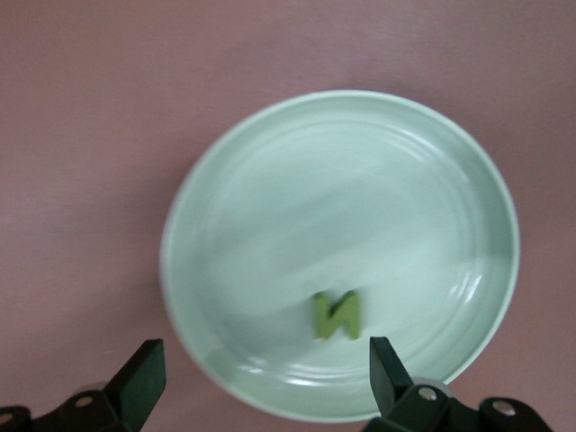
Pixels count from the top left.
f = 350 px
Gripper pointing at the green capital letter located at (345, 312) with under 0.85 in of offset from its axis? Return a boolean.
False
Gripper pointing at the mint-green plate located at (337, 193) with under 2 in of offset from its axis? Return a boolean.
False
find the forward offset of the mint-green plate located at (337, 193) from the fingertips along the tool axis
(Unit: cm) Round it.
5 cm.
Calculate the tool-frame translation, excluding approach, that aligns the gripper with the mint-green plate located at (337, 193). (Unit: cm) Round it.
Right: 4 cm, up: 7 cm.
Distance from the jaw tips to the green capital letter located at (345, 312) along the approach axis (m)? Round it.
0.05 m.
